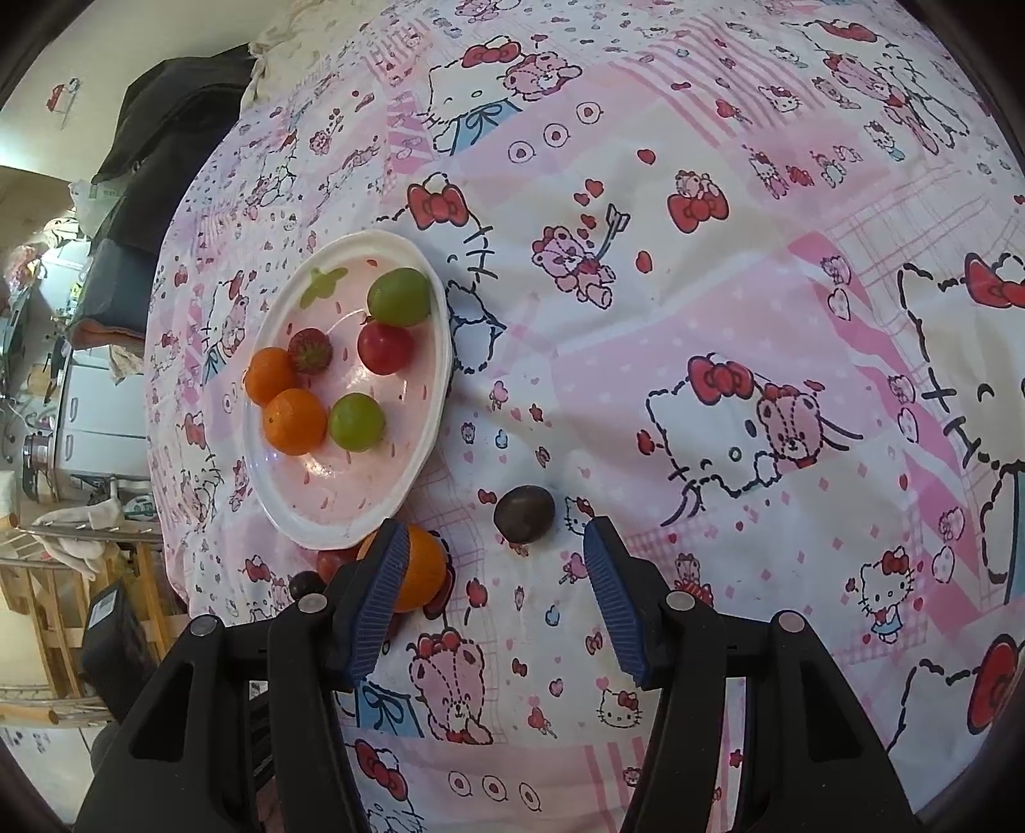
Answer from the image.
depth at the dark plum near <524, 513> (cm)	15.5
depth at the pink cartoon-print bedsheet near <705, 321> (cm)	13.1
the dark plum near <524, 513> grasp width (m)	0.026
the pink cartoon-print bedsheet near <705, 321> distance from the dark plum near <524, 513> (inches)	4.1
